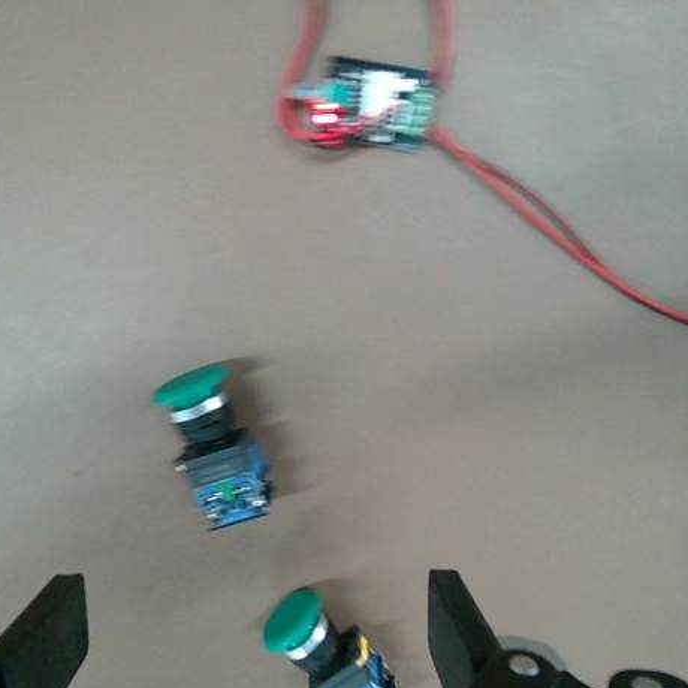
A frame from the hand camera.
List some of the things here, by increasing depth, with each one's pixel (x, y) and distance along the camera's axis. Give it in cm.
small circuit board: [397, 102], 26.2 cm
green push button: [193, 388], 27.9 cm
green push button: [293, 621], 30.9 cm

